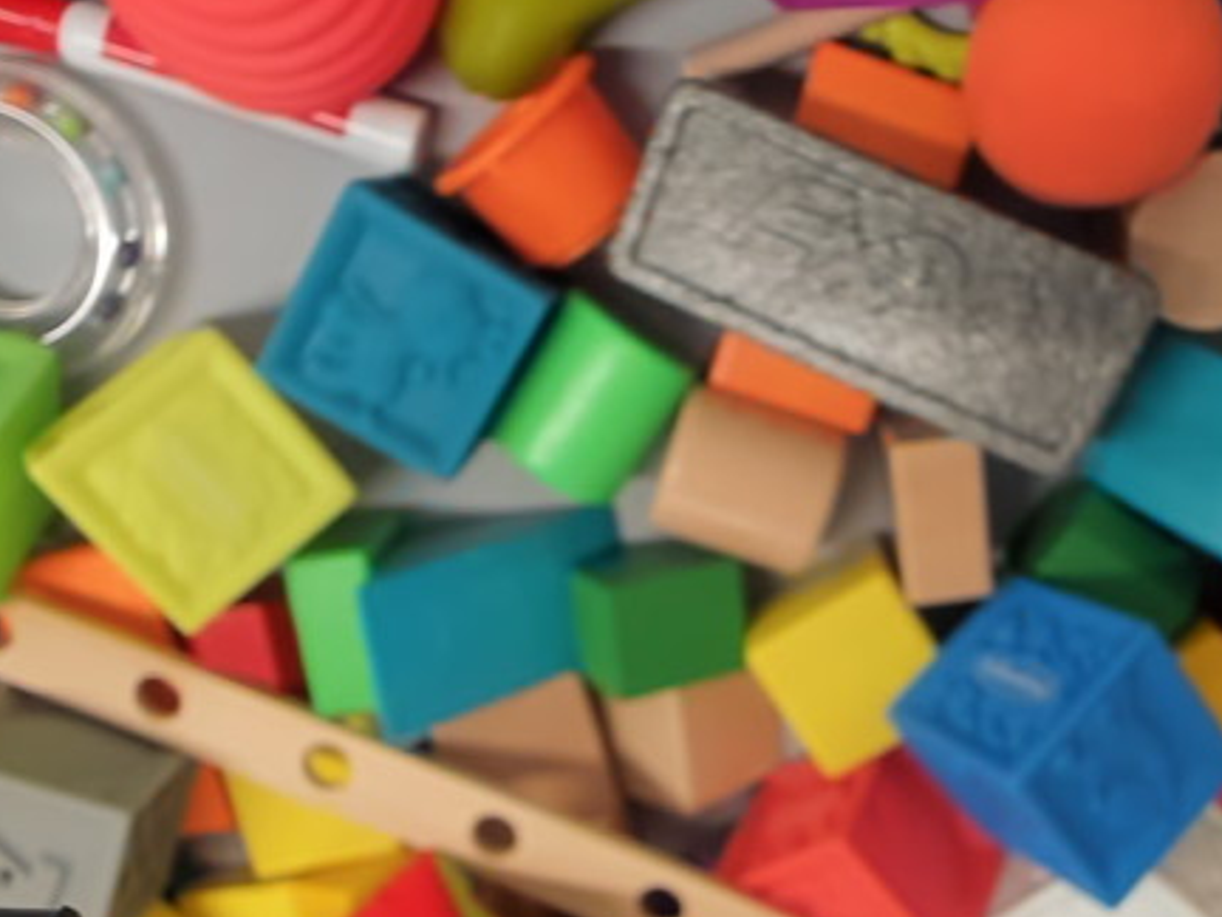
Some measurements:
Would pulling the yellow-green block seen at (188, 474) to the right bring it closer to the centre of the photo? Yes.
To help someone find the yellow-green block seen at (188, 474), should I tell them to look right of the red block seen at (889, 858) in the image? No.
